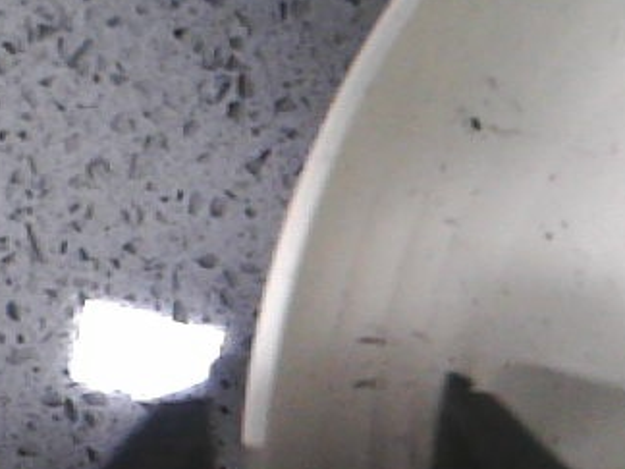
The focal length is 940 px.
Please tell me the depth of the surface at [24, 365] as seen from the camera.
A) 5 inches B) 11 inches C) 3 inches
A
For this image, is the surface at [286, 10] less than 2 inches away from the camera?
A) No B) Yes
A
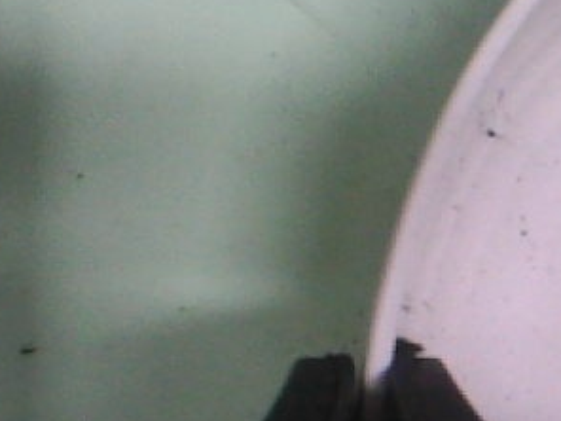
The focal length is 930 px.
Please tell me the depth of the surface at [173, 213] as seen from the camera.
A) 6 inches B) 11 inches
A
For this image, is the surface at [446, 247] less than 14 inches away from the camera?
A) Yes B) No
A
